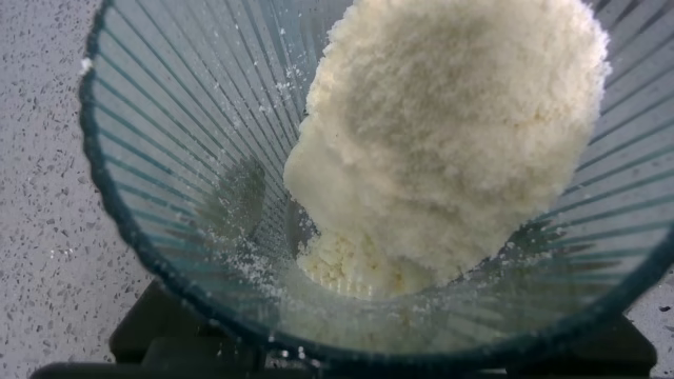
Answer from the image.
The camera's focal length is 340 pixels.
(1) how far away is pixel (66, 126) from the camera in this shot
[A] 11.6 cm
[B] 20.4 cm
[C] 6.6 cm
Solution: [B]
(2) Any idea how far pixel (66, 126) is from pixel (24, 73)?
[A] 11.9 cm
[B] 1.6 cm
[C] 3.1 cm
[D] 6.1 cm
Solution: [D]
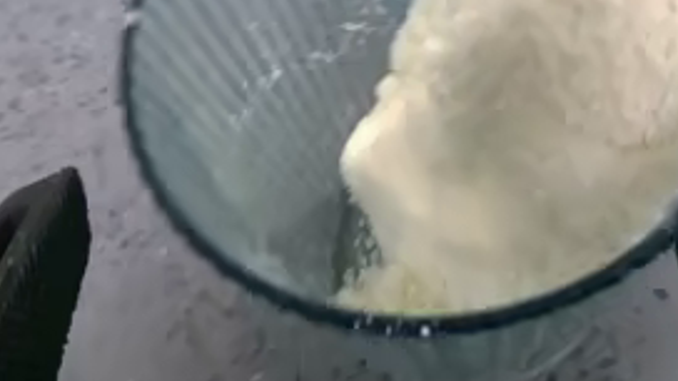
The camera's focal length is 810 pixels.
(3) how far away is pixel (160, 165) from the camera in this shot
[A] 11.3 cm
[B] 6.0 cm
[C] 40.7 cm
[D] 21.5 cm
Solution: [A]
(4) Any idea how far pixel (210, 230) is from pixel (61, 100)?
[A] 8.1 cm
[B] 29.6 cm
[C] 15.5 cm
Solution: [C]
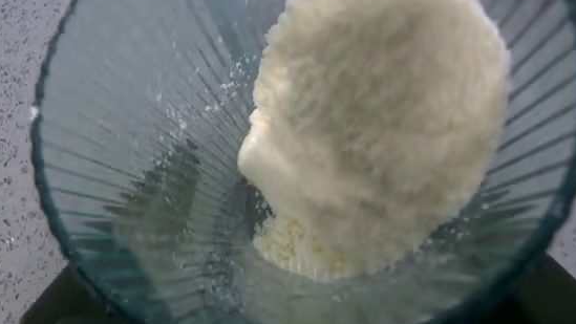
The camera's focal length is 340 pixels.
(5) how far away is pixel (28, 56) from the camera in this shot
[A] 43.8 cm
[B] 21.0 cm
Solution: [B]
(6) Any idea how far pixel (20, 316) is from pixel (45, 1)?
[A] 19.8 cm
[B] 12.4 cm
[C] 31.5 cm
[D] 50.3 cm
Solution: [A]
